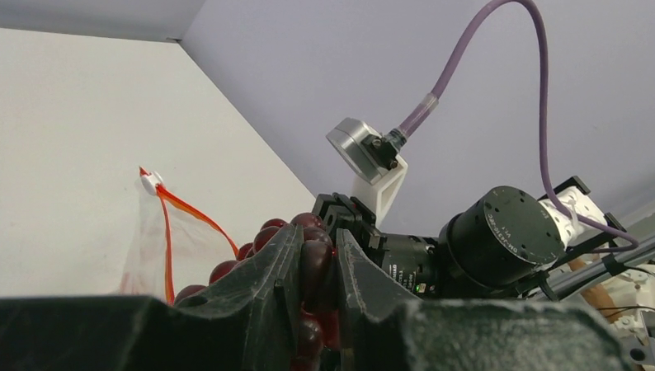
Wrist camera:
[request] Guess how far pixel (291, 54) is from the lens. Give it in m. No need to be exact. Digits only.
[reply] 0.83
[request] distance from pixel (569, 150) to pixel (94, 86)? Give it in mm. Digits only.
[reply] 889
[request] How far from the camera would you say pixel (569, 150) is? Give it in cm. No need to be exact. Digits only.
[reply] 71
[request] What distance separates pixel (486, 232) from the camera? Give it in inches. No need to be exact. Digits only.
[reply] 9
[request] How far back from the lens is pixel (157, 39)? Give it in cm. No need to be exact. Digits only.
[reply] 86
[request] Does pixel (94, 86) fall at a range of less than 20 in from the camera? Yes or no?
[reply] no
